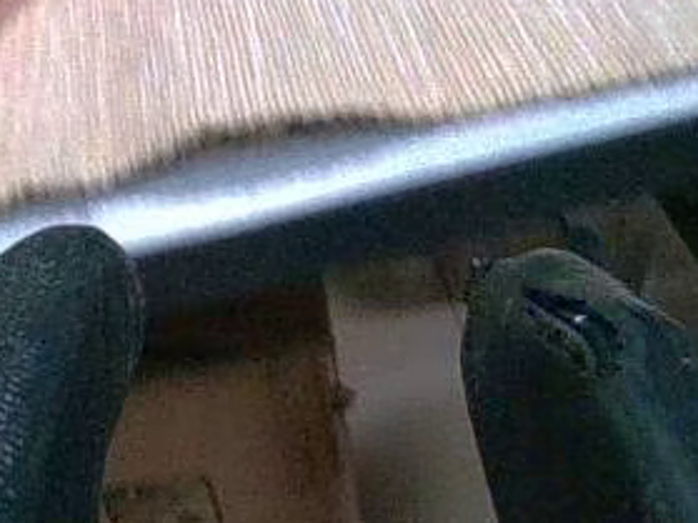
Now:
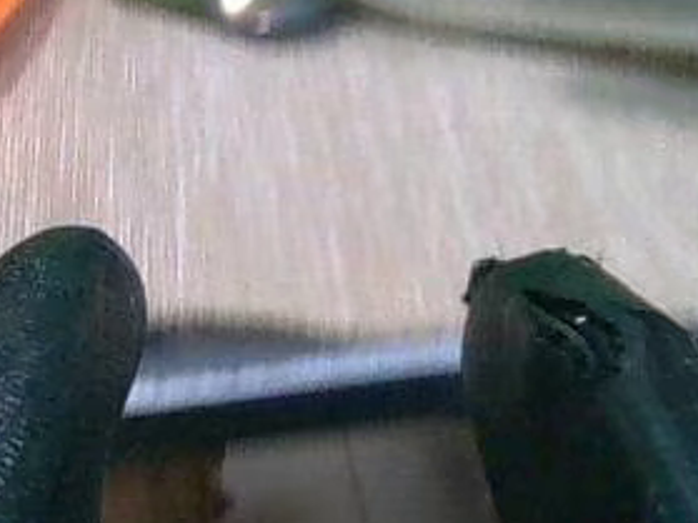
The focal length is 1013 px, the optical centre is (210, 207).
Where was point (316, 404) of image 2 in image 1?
[416, 186]
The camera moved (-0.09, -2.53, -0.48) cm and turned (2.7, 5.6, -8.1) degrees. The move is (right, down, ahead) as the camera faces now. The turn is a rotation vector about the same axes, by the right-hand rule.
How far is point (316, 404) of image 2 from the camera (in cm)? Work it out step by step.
Match in image 1: (416, 186)
Lens distortion: small
Without the rotation = (416, 186) rotated by (-2.7, -5.6, 8.1) degrees = (313, 255)
Parallax in y = 255 - 404 = -149 px
Pixels from centre = 255 - 207 = 48 px
Depth = (focal length * move down - pixels from centre * move ahead) / parallax = (1013 * (-2.53) - 48 * (-0.48)) / (-149) = (-2562.89 - (-23.04)) / (-149) = -2539.85 / (-149) = 17.0 cm
